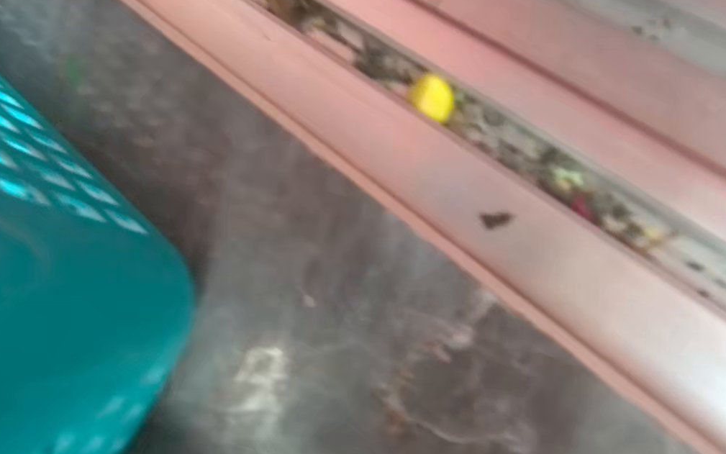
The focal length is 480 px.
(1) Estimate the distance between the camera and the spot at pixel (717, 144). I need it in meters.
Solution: approximately 0.12m
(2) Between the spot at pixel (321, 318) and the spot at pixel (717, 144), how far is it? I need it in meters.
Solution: approximately 0.09m
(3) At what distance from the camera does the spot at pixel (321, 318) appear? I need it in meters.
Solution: approximately 0.10m
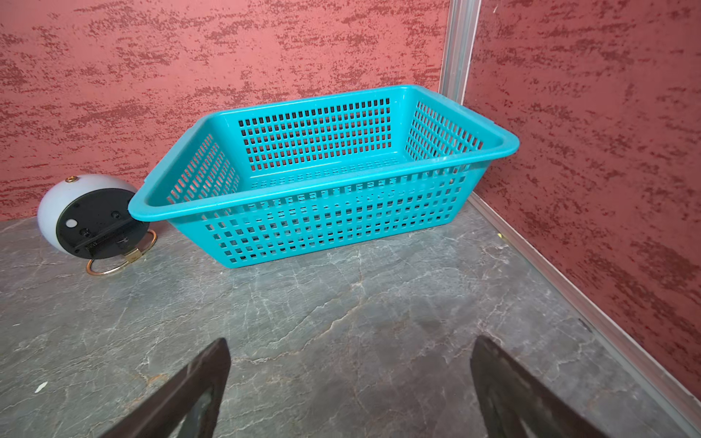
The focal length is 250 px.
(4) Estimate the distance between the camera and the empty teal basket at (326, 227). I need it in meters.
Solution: approximately 0.26m
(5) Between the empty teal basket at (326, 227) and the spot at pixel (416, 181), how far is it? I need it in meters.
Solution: approximately 0.10m
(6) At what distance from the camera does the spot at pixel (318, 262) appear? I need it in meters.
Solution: approximately 0.28m
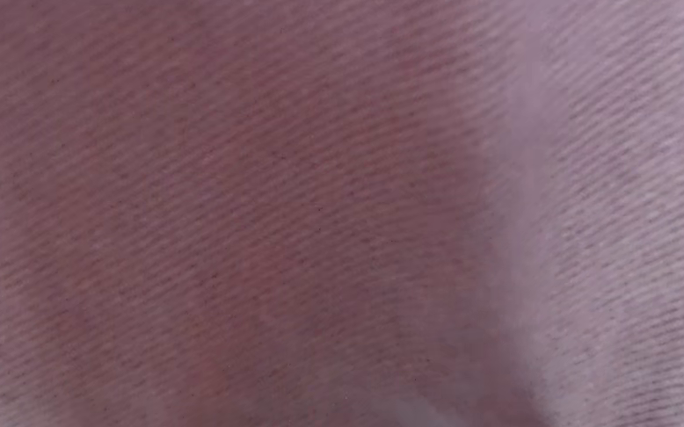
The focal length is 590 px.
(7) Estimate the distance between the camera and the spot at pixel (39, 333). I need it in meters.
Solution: approximately 0.09m
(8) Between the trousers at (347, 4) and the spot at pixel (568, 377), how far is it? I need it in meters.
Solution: approximately 0.06m
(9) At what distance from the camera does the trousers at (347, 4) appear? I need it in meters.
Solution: approximately 0.06m
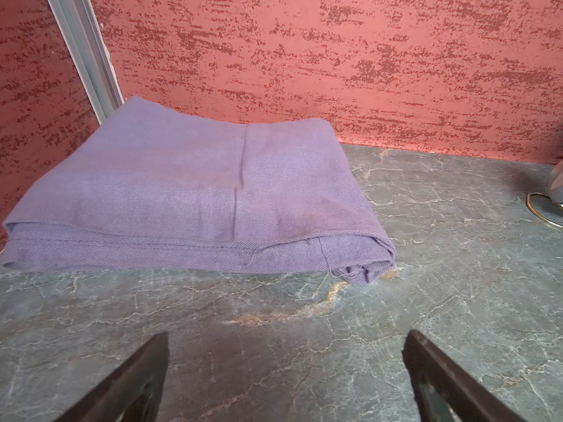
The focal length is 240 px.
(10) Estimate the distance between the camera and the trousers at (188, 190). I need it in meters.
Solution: approximately 0.23m
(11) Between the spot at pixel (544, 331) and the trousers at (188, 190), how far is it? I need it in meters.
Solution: approximately 0.35m
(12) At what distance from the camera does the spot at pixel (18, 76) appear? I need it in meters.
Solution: approximately 0.28m
